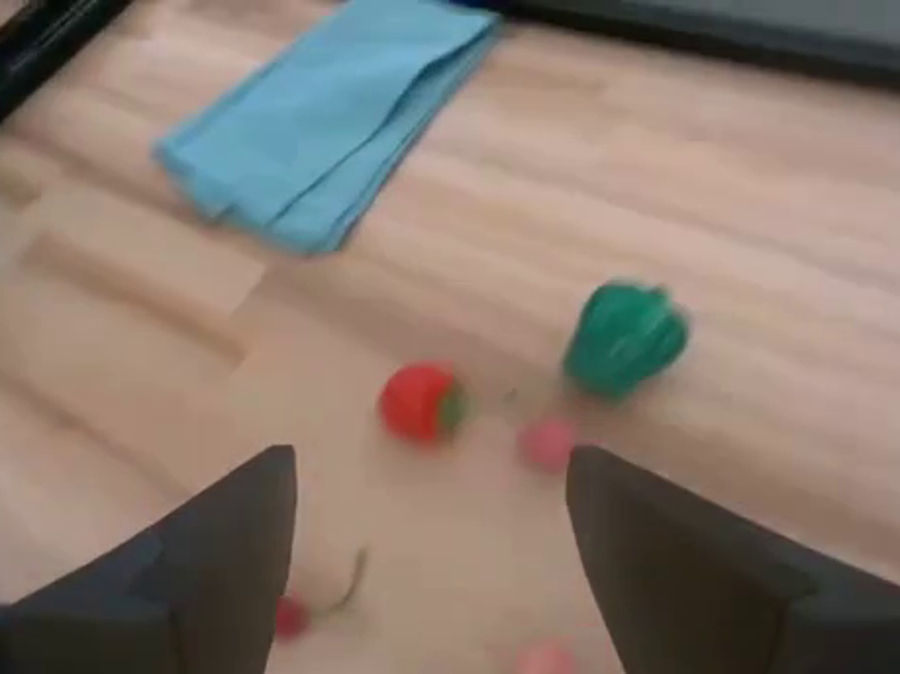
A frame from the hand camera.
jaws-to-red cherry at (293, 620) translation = left: 5.1 cm, down: 15.4 cm, forward: 12.7 cm
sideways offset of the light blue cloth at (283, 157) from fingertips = left: 7.6 cm
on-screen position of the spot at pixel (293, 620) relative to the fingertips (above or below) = below
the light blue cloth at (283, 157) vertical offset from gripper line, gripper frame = up: 3.1 cm
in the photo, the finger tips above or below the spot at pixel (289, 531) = above
